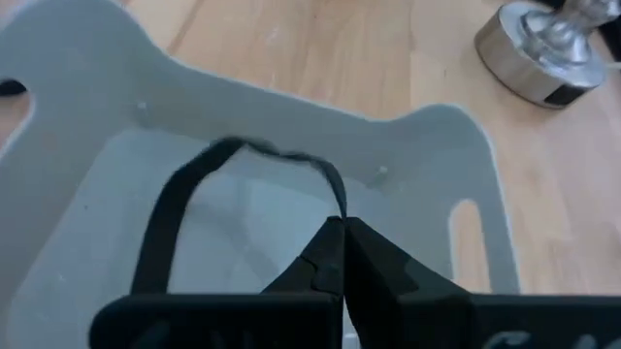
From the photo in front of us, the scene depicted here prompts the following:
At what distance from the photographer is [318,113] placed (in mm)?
158

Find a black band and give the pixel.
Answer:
(175, 213)

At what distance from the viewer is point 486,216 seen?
13.0 centimetres

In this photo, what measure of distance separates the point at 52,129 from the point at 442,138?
176mm

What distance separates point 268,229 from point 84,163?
9.9cm

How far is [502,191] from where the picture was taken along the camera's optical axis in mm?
128

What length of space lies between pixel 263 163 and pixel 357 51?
5.84 inches

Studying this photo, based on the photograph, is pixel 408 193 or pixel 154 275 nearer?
pixel 154 275

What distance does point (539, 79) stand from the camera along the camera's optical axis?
11.55 inches

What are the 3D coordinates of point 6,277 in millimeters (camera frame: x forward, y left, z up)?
(129, 127, -42)

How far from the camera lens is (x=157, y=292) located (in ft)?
0.477

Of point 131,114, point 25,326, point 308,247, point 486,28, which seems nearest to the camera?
point 308,247

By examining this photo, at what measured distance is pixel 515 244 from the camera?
221mm

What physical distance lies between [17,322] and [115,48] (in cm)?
12.1

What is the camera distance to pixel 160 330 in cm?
3.5

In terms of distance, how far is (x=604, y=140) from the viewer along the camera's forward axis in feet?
1.033

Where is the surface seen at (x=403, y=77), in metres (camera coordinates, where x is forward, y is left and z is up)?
(0.276, -0.081, 0.088)

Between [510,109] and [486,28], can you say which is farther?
[486,28]
